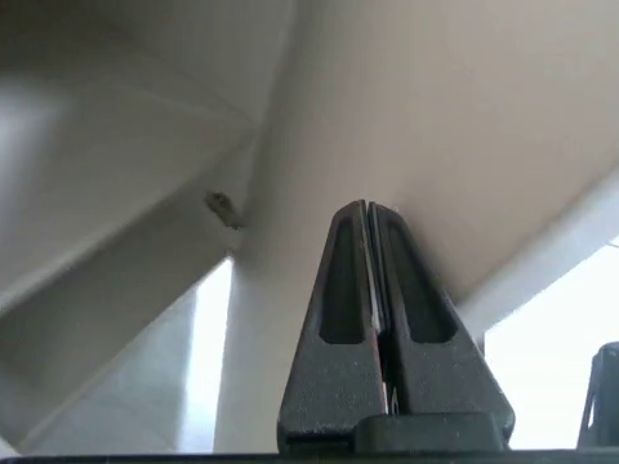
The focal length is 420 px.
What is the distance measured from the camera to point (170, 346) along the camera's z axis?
0.753 meters

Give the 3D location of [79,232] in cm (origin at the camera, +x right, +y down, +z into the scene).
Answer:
(-20.0, 0.1, 37.7)

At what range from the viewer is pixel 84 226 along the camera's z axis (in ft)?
1.253

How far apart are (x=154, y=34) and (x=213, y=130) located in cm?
14.3

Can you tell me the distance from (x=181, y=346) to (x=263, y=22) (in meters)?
0.560

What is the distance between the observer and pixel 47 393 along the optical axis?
0.500 m

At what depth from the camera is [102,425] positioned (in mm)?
651

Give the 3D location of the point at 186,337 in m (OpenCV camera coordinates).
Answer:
(-0.223, 0.191, 0.774)

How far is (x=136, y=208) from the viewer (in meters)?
0.413

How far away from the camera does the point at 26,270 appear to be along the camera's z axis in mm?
345

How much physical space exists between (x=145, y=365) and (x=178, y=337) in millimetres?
72

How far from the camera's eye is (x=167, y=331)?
0.760 m

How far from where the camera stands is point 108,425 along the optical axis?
657 mm

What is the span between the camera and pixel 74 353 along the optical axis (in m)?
0.531

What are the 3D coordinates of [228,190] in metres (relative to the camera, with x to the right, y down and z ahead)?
(-0.119, -0.062, 0.633)
